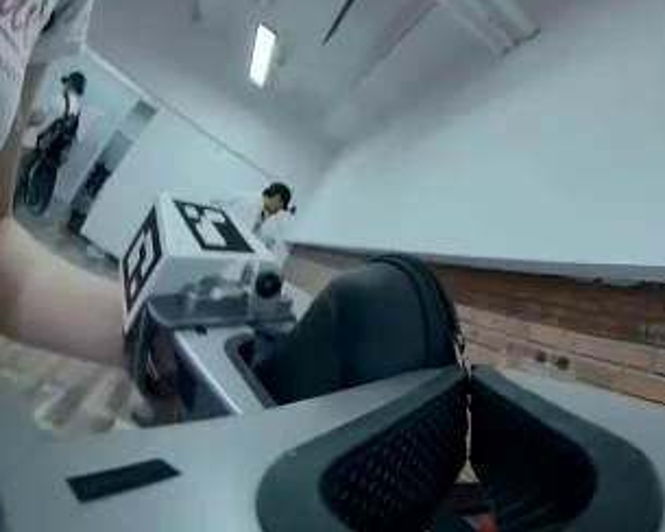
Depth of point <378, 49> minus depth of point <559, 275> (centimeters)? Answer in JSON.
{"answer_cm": 187.8}
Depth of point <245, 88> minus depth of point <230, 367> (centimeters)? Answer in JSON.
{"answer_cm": 445.2}
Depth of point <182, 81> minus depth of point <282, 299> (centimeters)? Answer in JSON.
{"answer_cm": 419.9}
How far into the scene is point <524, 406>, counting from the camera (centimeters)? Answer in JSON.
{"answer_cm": 7.3}
